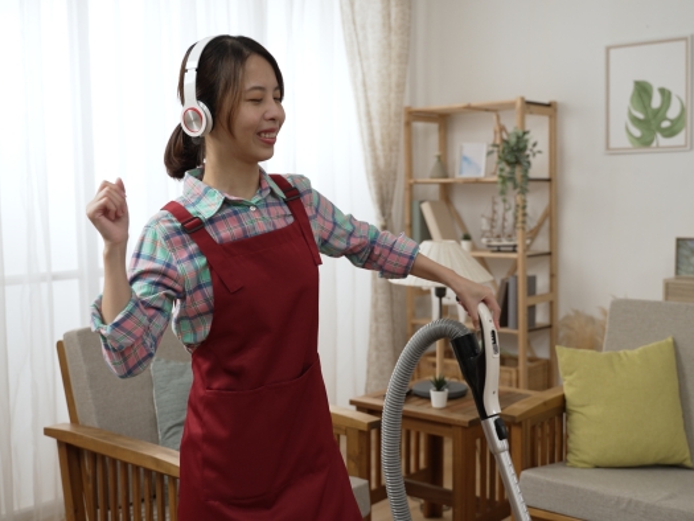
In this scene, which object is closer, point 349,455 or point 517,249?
point 349,455

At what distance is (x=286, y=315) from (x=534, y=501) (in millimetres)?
1632

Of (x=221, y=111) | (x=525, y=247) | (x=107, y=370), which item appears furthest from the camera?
(x=525, y=247)

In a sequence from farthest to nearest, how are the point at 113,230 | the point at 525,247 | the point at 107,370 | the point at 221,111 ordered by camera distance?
the point at 525,247
the point at 107,370
the point at 221,111
the point at 113,230

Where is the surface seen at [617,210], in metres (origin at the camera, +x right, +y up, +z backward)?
(1.31, 0.24, -4.39)

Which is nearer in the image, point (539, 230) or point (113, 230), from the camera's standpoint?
point (113, 230)

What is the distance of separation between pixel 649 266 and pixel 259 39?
2104 millimetres

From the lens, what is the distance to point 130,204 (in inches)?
143

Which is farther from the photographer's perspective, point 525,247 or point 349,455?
point 525,247

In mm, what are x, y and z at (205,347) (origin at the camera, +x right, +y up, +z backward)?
(-217, -133, -1403)

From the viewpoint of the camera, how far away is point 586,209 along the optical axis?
4.50 metres

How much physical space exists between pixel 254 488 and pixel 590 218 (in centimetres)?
337

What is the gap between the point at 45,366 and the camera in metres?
3.35

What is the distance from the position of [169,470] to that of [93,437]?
33 centimetres

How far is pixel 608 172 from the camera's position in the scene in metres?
4.40

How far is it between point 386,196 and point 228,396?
3.37m

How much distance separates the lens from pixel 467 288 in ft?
4.95

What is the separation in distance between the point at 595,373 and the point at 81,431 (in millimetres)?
1583

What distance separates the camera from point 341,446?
460cm

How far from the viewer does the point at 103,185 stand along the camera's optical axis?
47.5 inches

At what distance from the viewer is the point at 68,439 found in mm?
2529

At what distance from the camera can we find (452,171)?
5.01 meters

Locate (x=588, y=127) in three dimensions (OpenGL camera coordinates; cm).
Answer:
(119, 65, -445)
